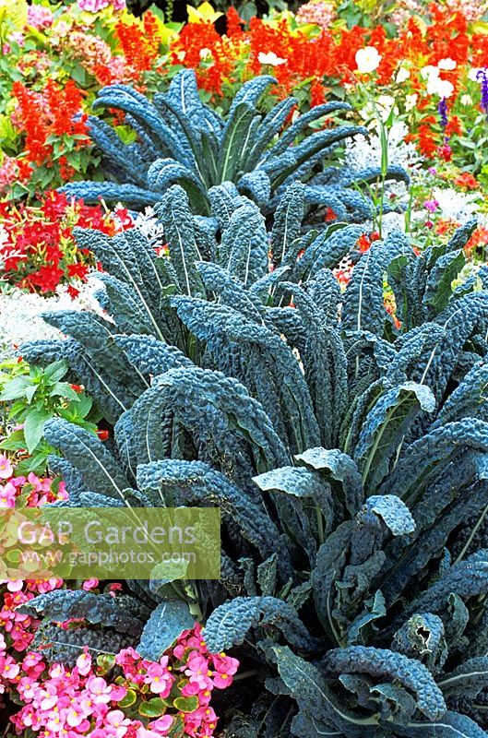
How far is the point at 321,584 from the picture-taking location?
4.81 ft

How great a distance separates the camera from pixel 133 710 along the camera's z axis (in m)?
1.47

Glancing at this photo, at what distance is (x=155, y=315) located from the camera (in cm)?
184

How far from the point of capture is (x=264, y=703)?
1541 mm

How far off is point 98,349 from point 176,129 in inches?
75.7

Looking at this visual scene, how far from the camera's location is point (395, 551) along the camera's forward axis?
1536 mm

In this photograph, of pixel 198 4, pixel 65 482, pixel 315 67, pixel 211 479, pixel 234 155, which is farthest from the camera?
pixel 198 4

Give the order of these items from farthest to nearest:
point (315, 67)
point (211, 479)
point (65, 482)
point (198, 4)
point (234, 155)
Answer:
1. point (198, 4)
2. point (315, 67)
3. point (234, 155)
4. point (65, 482)
5. point (211, 479)

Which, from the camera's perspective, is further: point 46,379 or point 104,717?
point 46,379

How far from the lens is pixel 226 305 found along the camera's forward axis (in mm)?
1520

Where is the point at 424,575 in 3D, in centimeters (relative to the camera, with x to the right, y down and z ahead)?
(34, 39, 157)

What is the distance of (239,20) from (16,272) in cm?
229

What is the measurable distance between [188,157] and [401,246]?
169 cm

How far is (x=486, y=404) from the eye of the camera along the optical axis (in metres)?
1.58

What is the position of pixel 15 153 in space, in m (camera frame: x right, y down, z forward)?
(-0.98, -0.93, 3.58)

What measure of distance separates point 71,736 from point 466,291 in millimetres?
1115

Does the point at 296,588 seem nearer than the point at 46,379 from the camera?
Yes

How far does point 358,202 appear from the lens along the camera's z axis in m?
3.22

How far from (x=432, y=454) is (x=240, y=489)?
1.16 feet

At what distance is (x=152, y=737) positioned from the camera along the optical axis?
1.35 metres

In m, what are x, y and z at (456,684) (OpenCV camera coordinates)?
(0.36, 0.54, 1.42)

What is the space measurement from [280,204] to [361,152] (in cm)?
168

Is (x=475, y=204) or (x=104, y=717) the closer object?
(x=104, y=717)
